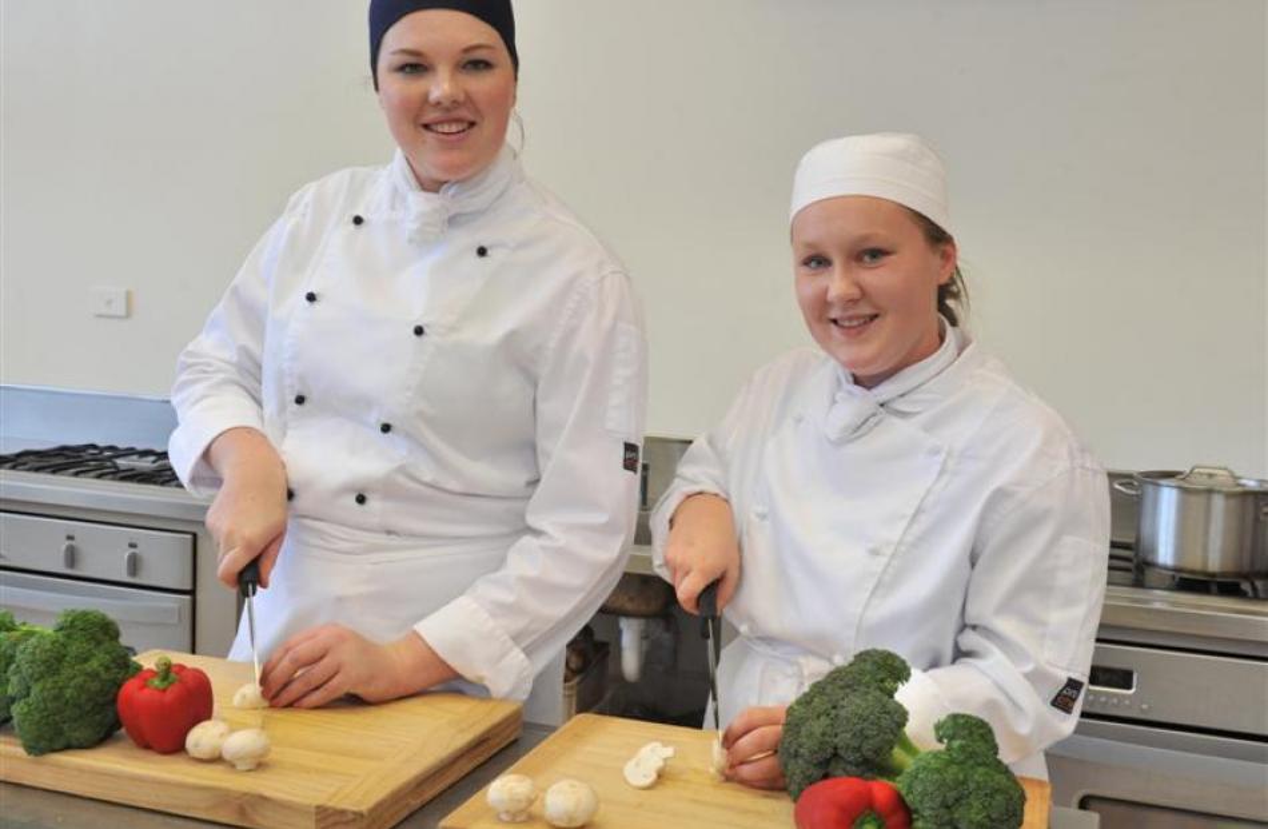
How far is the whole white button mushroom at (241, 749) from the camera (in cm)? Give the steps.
Endpoints: (220, 749), (269, 749)
Actual size ≈ 4.0 cm
Apparent size = 269 - 220 = 49 px
Focal length ≈ 1320 px
Distance from the camera = focal length × actual size / apparent size = 1320 × 4.0 / 49 = 107.8 cm
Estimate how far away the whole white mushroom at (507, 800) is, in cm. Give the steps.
Endpoints: (485, 797), (536, 797)
Actual size ≈ 3.9 cm
Apparent size = 536 - 485 = 51 px
Distance from the camera = focal length × actual size / apparent size = 1320 × 3.9 / 51 = 100.9 cm
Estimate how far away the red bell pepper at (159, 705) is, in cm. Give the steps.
Endpoints: (164, 656), (164, 754)
Actual size ≈ 8.2 cm
Apparent size = 754 - 656 = 98 px
Distance from the camera = focal length × actual size / apparent size = 1320 × 8.2 / 98 = 110.4 cm
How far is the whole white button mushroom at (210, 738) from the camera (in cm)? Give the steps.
Endpoints: (185, 738), (225, 738)
Actual size ≈ 3.3 cm
Apparent size = 225 - 185 = 40 px
Distance from the camera = focal length × actual size / apparent size = 1320 × 3.3 / 40 = 108.9 cm
